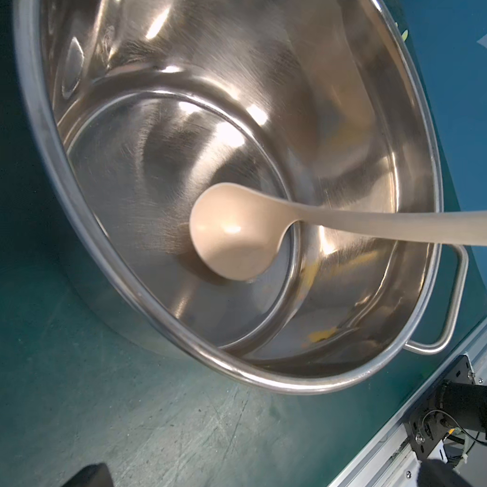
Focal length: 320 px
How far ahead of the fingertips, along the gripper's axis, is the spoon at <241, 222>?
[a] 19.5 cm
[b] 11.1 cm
a
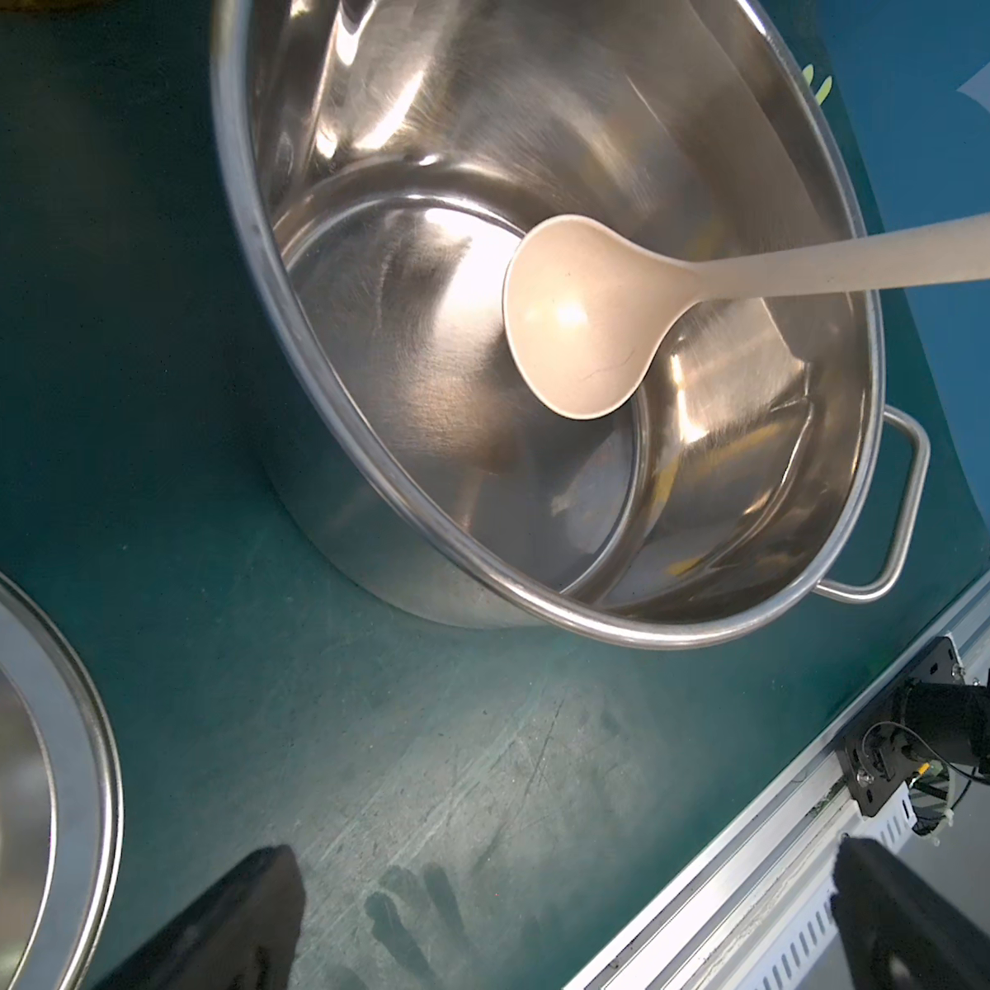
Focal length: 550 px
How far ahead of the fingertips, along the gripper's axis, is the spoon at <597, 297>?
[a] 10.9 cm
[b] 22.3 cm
b
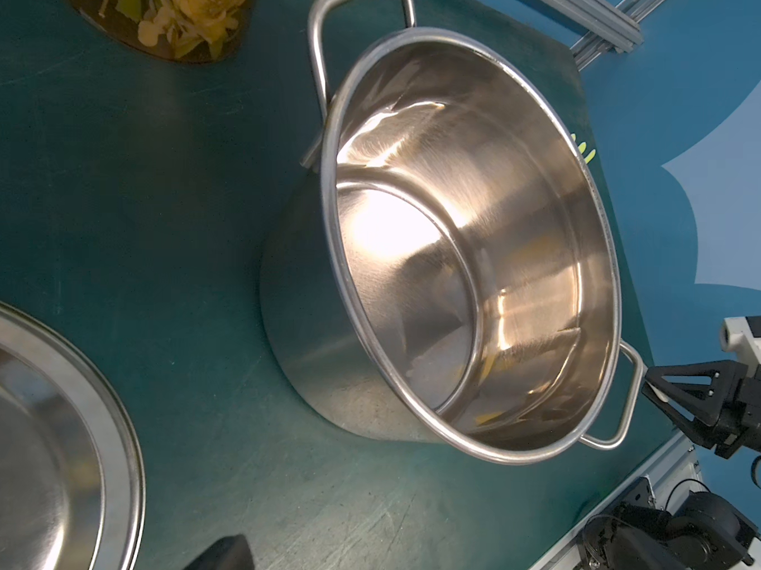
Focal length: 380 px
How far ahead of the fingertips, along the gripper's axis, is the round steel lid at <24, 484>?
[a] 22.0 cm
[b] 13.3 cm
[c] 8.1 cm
c
